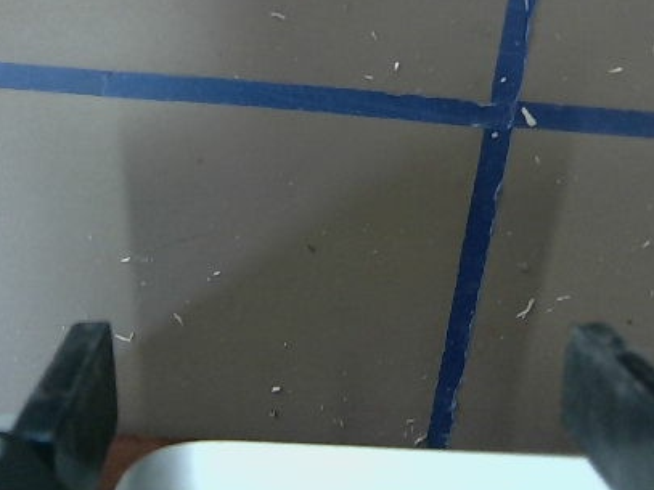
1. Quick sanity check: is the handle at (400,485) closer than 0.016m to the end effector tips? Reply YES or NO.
NO
